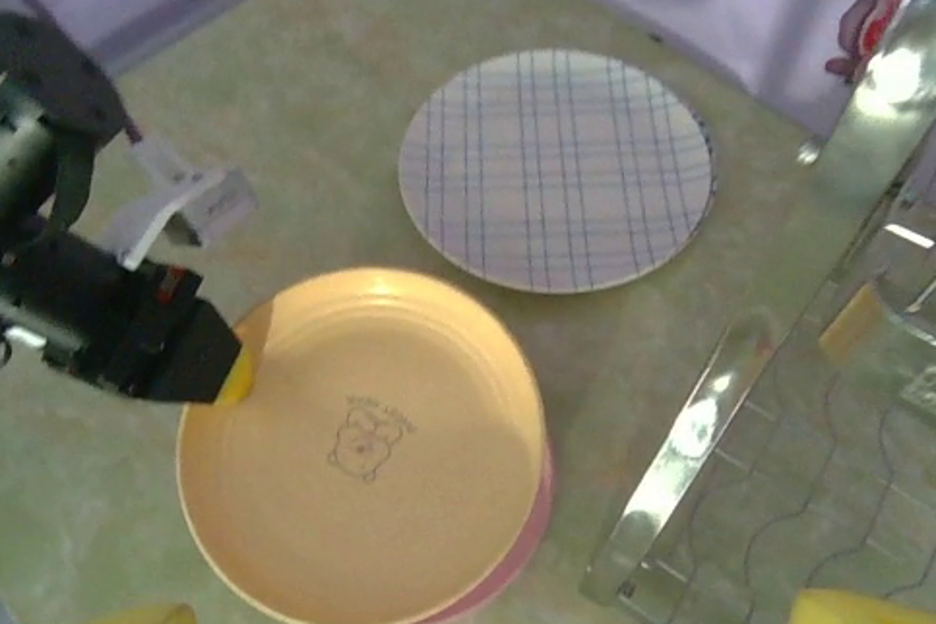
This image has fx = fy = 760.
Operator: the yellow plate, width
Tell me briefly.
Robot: About 0.173 m across.
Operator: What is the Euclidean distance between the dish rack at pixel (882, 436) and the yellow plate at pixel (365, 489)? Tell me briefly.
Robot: About 0.359 m apart.
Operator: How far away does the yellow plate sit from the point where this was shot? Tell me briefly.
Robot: About 0.423 m from the camera.
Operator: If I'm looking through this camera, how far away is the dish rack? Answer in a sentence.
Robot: The dish rack sits about 0.523 m away.
